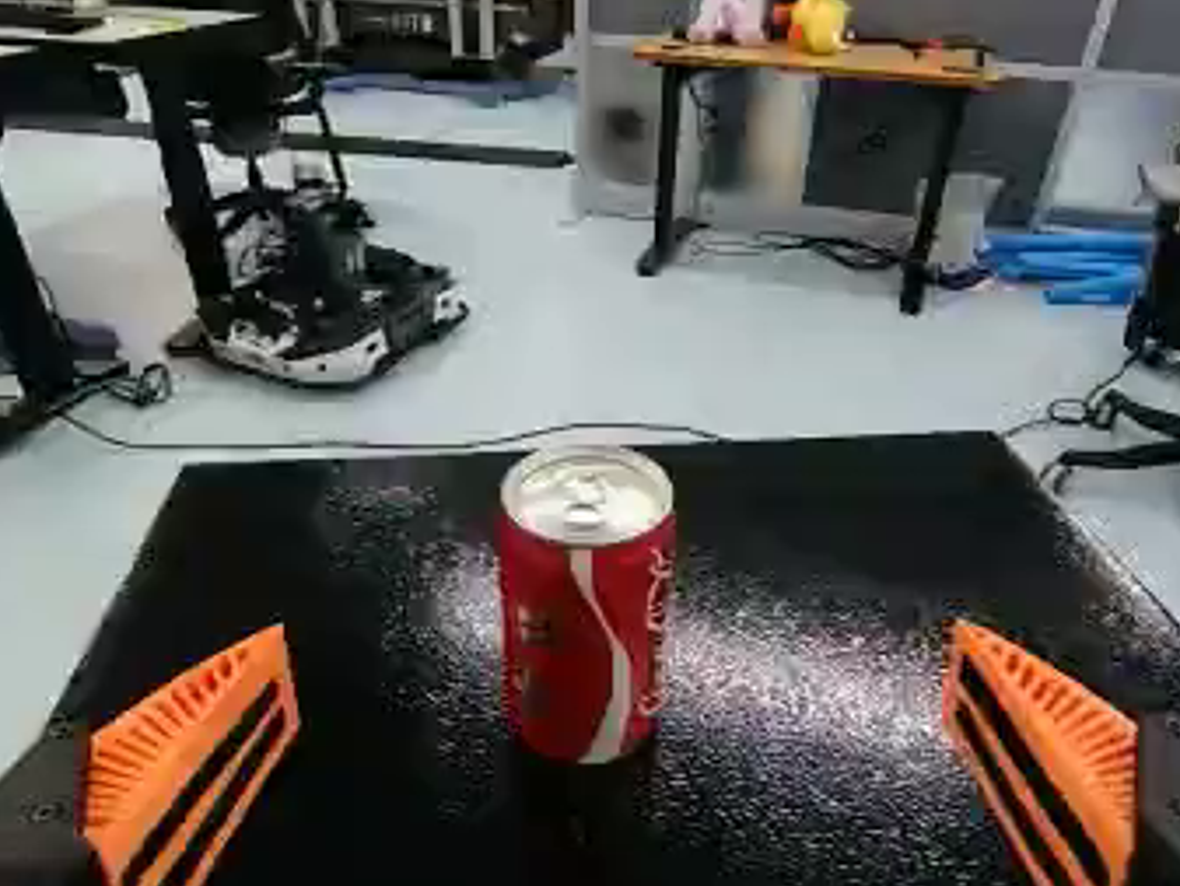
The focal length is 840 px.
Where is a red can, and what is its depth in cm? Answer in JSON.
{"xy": [586, 607], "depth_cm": 25.1}
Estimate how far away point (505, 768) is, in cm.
29.9
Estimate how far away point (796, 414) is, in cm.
211.6
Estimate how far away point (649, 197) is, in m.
3.265
